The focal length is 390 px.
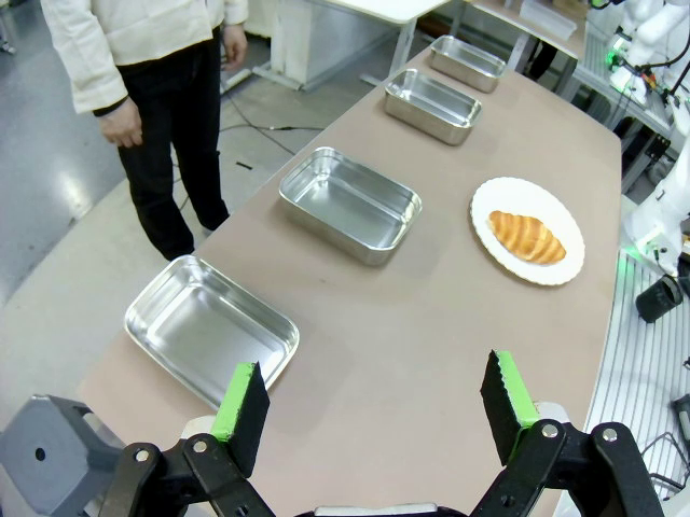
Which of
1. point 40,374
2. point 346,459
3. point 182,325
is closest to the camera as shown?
point 346,459

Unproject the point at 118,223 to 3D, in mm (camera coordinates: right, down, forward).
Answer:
(-1028, -185, 1564)

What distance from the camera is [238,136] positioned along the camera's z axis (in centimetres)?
192.7

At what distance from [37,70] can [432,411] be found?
352.0 centimetres

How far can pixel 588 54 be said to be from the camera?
1237mm

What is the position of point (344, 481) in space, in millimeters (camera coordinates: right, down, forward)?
(-1, 242, 389)

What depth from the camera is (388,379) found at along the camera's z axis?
0.461 metres

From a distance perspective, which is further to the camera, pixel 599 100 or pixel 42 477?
pixel 599 100

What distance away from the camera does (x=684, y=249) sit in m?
0.853

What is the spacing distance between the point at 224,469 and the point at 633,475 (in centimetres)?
10.1

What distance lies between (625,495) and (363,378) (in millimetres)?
408

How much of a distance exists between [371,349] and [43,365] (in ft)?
4.771

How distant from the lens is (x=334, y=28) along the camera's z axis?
200.0 centimetres

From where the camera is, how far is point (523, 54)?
4.512 ft

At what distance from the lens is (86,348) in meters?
1.269

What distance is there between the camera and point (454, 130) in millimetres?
672

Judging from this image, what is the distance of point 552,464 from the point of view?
76 mm

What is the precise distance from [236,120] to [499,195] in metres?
1.735

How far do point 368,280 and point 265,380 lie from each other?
0.641 ft

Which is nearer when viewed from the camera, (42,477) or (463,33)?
(42,477)

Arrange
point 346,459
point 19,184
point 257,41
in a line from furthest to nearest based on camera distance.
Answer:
point 257,41, point 19,184, point 346,459

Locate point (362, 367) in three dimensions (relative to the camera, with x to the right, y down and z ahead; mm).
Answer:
(22, 126, 465)

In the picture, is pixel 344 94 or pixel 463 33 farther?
pixel 463 33
